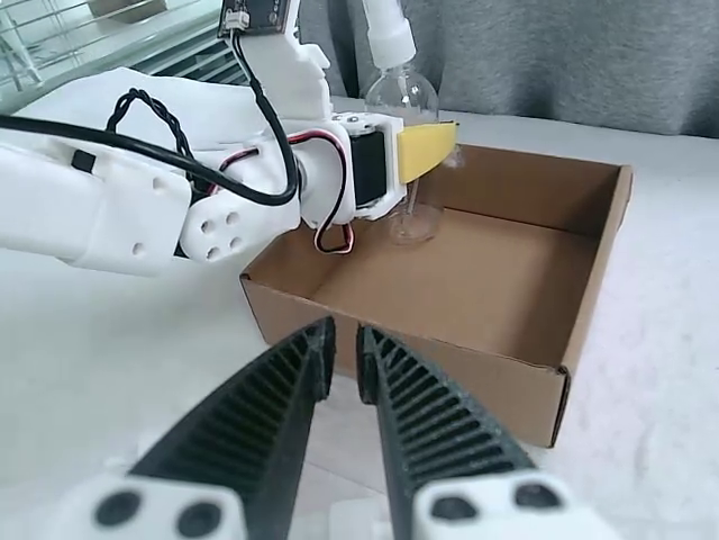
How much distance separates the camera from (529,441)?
22.8 cm

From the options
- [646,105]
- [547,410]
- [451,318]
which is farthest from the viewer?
[646,105]

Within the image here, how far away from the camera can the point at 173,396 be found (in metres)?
0.253

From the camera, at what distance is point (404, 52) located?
26.6cm

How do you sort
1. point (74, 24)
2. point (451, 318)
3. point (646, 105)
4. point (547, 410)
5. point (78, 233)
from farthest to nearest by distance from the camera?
point (74, 24) > point (646, 105) > point (451, 318) > point (547, 410) > point (78, 233)

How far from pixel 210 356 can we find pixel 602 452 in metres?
0.196

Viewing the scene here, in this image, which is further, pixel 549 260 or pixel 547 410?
pixel 549 260

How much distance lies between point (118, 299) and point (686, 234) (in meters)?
0.366

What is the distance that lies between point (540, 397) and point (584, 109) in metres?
0.329

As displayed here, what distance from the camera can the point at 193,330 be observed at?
287mm

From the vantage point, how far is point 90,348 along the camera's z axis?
28.4cm

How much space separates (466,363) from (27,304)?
0.911 ft

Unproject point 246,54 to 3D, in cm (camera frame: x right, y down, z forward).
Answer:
(-5.1, -8.9, 21.0)

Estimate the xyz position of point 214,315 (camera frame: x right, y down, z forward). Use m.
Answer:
(-0.090, 0.026, 0.295)

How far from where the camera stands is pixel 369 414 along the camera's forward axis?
24.1 centimetres

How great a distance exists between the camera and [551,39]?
421 millimetres

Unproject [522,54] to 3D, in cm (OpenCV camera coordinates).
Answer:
(13.3, -18.7, 44.1)

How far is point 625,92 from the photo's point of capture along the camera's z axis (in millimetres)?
421

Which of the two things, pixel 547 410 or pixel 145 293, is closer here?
pixel 547 410

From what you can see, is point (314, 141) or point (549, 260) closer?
point (314, 141)

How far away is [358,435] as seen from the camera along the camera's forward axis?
0.232 meters

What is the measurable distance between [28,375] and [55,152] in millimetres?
174

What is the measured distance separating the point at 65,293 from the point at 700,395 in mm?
363
